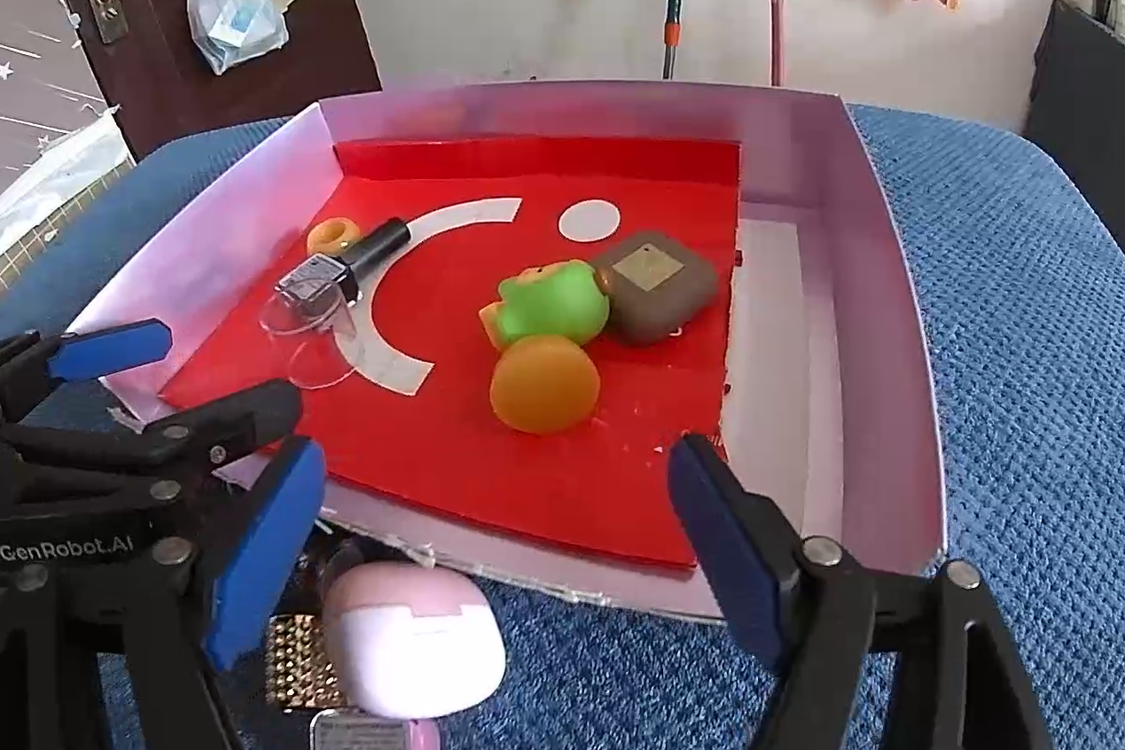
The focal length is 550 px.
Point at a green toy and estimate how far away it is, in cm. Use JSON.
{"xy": [551, 304], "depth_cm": 19.1}
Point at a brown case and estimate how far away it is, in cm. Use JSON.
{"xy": [658, 286], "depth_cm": 20.9}
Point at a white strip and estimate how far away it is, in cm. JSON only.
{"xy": [813, 393], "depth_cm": 17.9}
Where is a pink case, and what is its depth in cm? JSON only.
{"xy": [414, 641], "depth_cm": 11.5}
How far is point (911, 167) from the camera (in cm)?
27.1
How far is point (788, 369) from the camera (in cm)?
19.0
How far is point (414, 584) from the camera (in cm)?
12.8
